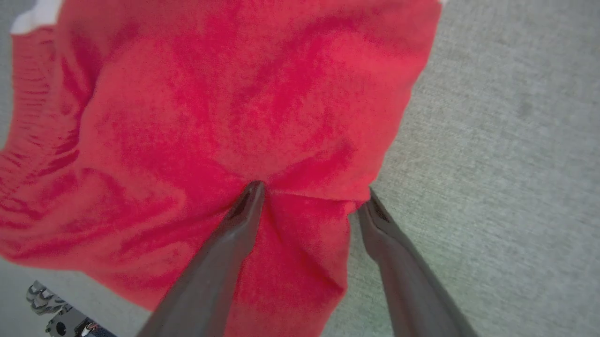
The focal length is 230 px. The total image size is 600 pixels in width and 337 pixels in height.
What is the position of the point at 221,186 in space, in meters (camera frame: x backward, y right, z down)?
(-0.113, -0.038, 0.009)

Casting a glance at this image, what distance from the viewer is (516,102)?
0.294 ft

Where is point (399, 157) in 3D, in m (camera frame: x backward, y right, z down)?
(-0.098, 0.042, -0.004)

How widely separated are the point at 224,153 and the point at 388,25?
0.301 feet

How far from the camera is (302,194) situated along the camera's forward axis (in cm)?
10.3

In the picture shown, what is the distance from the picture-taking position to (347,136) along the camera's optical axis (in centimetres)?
9.7

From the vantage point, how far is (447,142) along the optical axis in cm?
9.4

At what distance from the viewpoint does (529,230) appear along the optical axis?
3.52 inches

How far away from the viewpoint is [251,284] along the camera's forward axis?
112mm

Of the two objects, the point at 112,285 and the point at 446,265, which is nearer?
the point at 446,265

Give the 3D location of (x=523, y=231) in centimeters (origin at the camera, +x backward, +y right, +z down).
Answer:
(-9.0, 9.0, 2.6)

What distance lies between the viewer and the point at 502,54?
90 millimetres

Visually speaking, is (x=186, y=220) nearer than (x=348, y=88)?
No

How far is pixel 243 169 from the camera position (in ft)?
0.367

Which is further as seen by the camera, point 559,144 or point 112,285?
point 112,285

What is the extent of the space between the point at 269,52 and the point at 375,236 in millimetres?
90

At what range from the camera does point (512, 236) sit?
0.091 meters

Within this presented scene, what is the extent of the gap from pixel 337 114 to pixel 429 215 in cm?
5.7

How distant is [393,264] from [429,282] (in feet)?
0.036

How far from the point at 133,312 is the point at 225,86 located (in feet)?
0.458

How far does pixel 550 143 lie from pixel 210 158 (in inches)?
5.76
